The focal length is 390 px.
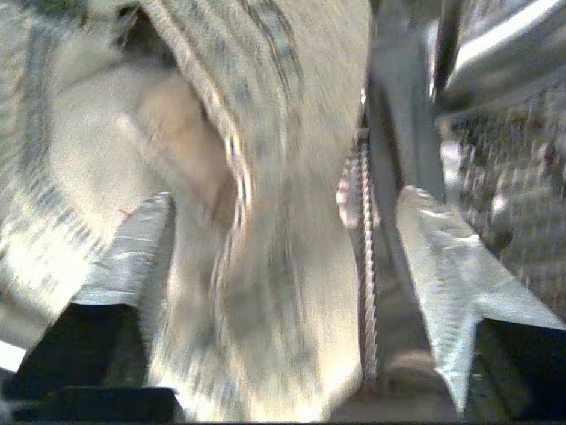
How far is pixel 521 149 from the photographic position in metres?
0.390

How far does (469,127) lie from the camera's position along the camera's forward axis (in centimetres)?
42.5

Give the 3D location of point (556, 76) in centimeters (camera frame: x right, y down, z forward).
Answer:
(26.9, -13.4, 40.4)

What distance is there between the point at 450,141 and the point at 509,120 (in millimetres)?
57

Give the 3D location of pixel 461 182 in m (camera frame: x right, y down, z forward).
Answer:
(0.175, -0.030, 0.398)

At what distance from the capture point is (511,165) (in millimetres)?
385

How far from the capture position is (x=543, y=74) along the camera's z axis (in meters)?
0.408

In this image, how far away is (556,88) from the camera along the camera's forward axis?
15.74 inches

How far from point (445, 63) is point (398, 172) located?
0.139 meters

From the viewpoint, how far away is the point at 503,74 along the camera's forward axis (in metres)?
0.421

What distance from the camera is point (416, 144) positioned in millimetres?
411

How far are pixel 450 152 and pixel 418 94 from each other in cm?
7.2

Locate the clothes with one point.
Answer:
(259, 117)

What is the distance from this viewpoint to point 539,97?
40.5cm
